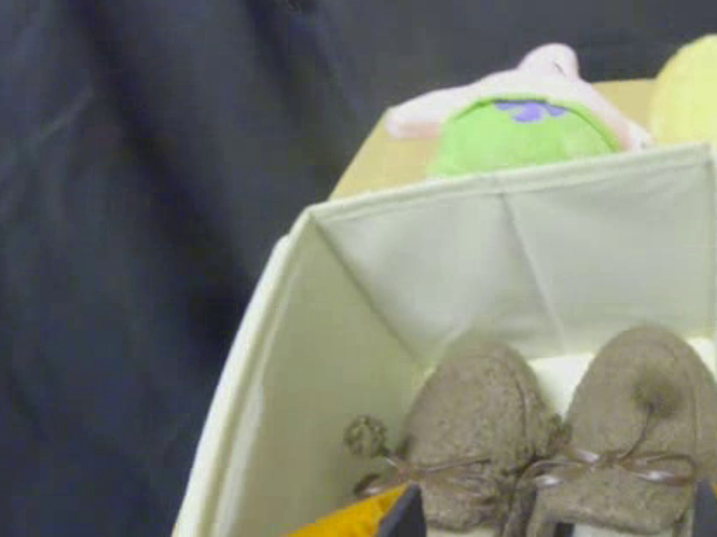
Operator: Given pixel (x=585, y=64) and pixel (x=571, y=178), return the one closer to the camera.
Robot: pixel (x=571, y=178)
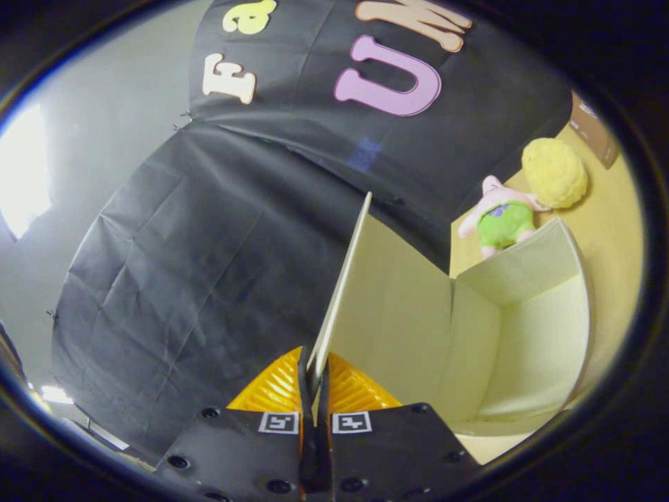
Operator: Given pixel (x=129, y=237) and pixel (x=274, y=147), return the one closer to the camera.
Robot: pixel (x=129, y=237)
